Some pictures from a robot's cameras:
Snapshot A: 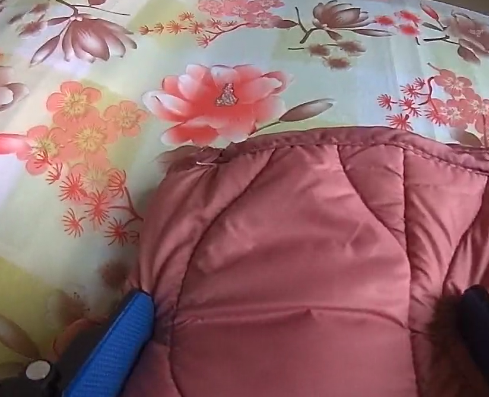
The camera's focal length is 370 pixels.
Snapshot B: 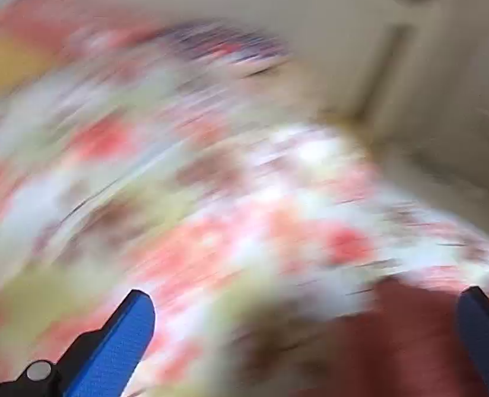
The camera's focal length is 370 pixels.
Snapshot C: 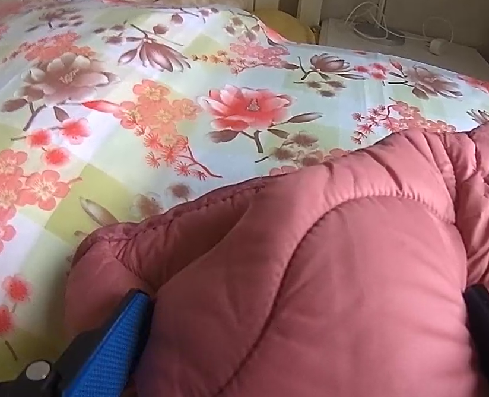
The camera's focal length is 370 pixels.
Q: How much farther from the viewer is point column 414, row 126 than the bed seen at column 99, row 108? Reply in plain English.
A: In this image, point column 414, row 126 is behind the bed seen at column 99, row 108 by roughly 5.4 cm.
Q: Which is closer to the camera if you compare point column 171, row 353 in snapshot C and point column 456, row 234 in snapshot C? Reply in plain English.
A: When point column 171, row 353 in snapshot C and point column 456, row 234 in snapshot C are compared by distance to the camera, the closer is point column 171, row 353 in snapshot C.
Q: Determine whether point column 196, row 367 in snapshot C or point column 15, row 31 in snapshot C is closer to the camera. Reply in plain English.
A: Out of point column 196, row 367 in snapshot C and point column 15, row 31 in snapshot C, closest to the camera is point column 196, row 367 in snapshot C.
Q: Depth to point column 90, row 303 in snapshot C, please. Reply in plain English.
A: In camera coordinates, point column 90, row 303 in snapshot C has a depth of 12.2 cm.
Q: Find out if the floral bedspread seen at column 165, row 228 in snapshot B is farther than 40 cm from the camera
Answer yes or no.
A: No
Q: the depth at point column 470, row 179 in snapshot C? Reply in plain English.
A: The distance between the lens and point column 470, row 179 in snapshot C is 13.0 cm.
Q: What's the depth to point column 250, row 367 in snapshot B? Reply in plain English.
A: Point column 250, row 367 in snapshot B appears at a camera distance of 25.0 cm.
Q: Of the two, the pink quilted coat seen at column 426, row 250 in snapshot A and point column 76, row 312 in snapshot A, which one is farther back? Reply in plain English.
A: Looking at the pink quilted coat seen at column 426, row 250 in snapshot A and point column 76, row 312 in snapshot A, the one further back is point column 76, row 312 in snapshot A.
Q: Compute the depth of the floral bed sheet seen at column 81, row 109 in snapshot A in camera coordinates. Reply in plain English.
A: From the lens, the floral bed sheet seen at column 81, row 109 in snapshot A is about 19.3 cm away.
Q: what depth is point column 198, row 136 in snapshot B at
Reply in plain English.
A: Point column 198, row 136 in snapshot B is at a depth of 39.3 cm.
